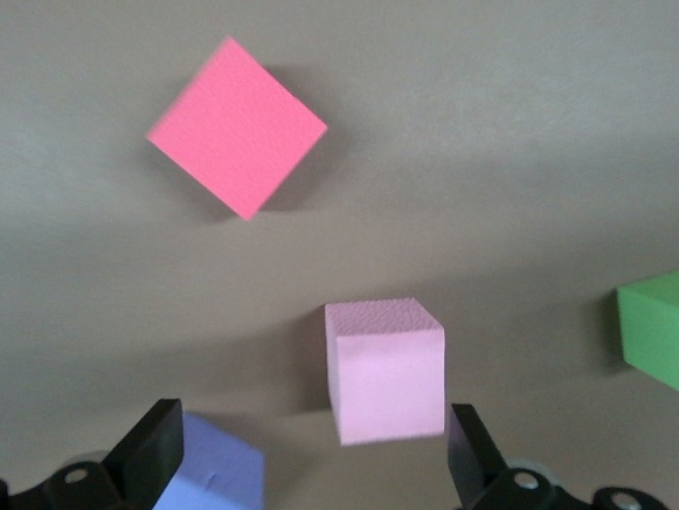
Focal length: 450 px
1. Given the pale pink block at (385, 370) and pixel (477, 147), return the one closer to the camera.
the pale pink block at (385, 370)
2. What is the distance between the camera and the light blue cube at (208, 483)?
around 10 in
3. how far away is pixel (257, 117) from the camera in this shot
around 8 in
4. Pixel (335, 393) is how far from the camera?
around 10 in
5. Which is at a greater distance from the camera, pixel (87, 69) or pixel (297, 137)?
pixel (87, 69)
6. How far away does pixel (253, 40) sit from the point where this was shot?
around 10 in
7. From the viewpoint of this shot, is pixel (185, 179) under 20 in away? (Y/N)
Y
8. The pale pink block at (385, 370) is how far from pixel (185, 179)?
around 6 in
